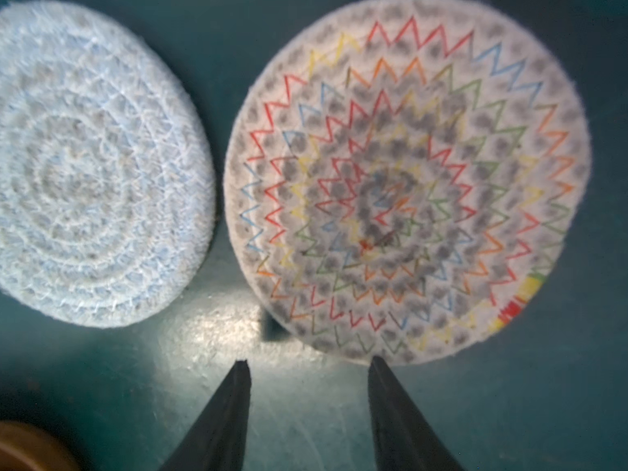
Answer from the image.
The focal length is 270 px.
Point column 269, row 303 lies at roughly 103 mm from the camera.
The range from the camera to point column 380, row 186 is 89 mm.
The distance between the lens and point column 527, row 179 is 87 mm.
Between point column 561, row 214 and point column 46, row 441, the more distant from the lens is point column 46, row 441.
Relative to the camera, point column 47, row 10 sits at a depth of 80 mm.
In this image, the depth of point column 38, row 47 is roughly 82 mm.
